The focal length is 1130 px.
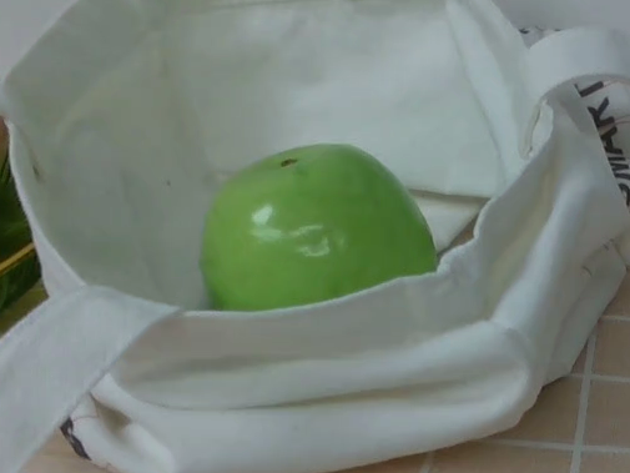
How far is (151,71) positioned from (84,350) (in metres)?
0.208

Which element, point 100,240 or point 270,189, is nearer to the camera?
point 270,189

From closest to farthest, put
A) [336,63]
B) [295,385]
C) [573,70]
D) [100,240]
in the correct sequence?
[295,385] < [573,70] < [100,240] < [336,63]

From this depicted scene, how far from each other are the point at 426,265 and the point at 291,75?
0.138m

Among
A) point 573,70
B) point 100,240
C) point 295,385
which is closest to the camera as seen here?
point 295,385

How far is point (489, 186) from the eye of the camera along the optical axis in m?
0.457

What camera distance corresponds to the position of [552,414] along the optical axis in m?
0.383

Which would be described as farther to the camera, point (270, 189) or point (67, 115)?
point (67, 115)

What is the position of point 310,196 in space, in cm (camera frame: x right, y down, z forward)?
(-0.1, -1.3, 37.9)

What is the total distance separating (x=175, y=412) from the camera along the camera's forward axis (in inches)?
13.75

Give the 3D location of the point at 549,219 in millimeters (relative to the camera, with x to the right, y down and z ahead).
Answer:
(72, -6, 344)

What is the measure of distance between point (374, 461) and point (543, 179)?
0.338 feet

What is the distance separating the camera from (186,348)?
0.326 meters

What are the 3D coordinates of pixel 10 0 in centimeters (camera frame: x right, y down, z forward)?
(-15.8, -12.3, 64.9)

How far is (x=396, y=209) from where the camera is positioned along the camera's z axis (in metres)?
0.388

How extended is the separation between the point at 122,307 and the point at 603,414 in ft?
0.560

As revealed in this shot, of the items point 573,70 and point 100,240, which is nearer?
point 573,70

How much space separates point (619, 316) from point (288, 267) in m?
0.141

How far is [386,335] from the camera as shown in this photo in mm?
320

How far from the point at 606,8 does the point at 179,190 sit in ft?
0.751

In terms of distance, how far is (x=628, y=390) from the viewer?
0.391m

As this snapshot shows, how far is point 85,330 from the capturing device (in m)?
0.302

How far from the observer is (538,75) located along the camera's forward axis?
37.2 centimetres
